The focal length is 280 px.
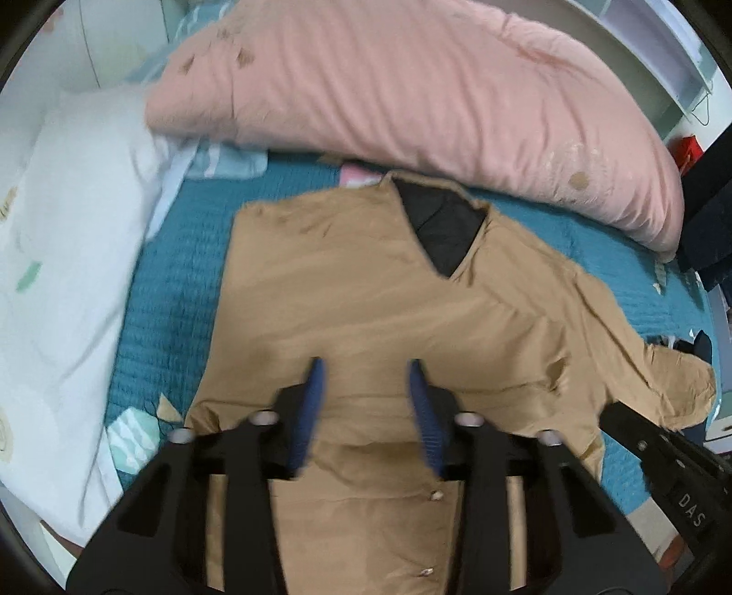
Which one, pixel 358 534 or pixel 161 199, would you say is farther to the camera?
pixel 161 199

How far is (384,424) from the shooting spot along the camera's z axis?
21.7 centimetres

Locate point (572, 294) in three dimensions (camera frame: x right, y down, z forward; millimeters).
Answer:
(273, -2, 298)

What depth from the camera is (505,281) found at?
29.5 centimetres

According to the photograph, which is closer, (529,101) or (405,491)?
(405,491)

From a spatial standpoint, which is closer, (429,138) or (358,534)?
(358,534)

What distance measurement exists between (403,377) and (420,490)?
106 millimetres

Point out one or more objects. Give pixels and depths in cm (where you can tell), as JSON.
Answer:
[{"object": "white pillow", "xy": [68, 251]}, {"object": "pink duvet", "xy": [411, 92], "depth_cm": 23.9}, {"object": "tan jacket", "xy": [366, 292], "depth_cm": 26.7}, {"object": "bed", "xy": [174, 273], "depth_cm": 27.0}]

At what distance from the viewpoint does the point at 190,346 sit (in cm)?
24.6

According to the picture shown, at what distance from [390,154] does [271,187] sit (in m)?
0.16

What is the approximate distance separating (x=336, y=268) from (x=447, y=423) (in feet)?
0.70

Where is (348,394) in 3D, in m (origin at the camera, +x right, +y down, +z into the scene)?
(-0.015, 0.082, 0.223)

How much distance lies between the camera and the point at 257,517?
0.04 metres

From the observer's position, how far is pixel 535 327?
27.5 cm

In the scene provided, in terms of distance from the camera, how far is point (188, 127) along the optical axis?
0.25 metres

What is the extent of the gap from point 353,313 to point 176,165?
13.07 inches

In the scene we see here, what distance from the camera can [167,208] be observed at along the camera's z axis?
0.975 ft

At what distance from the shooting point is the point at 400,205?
307 millimetres
